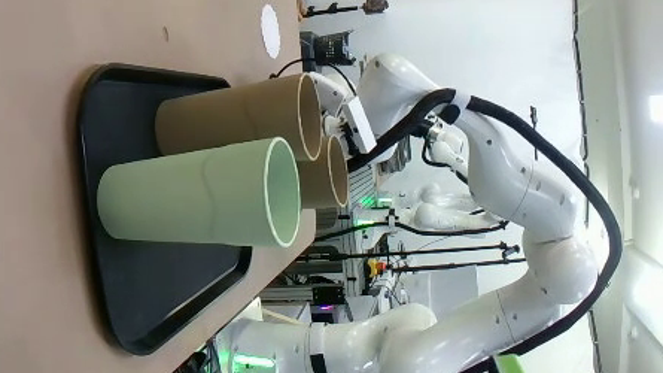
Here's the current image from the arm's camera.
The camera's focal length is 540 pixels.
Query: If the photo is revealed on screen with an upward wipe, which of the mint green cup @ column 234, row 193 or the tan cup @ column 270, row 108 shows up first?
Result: the mint green cup
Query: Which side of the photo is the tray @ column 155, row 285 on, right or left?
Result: left
